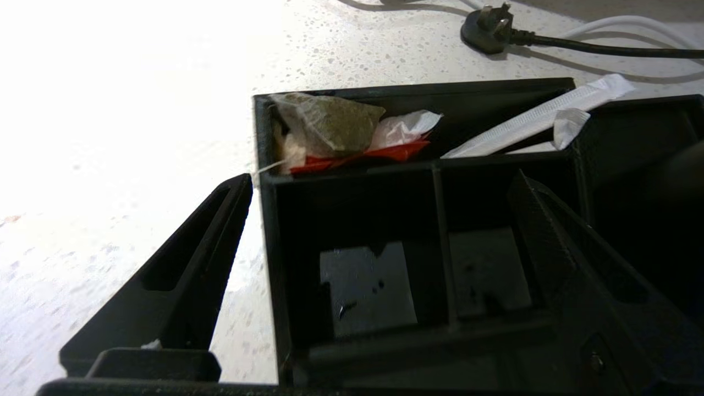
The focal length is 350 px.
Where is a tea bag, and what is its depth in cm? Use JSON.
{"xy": [330, 124], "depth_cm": 14.4}
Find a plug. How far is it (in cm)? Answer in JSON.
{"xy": [487, 25], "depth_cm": 27.7}
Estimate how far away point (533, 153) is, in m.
0.176
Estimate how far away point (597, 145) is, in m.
0.259
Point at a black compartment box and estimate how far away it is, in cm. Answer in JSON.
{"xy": [352, 275], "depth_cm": 22.0}
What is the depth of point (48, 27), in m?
0.250
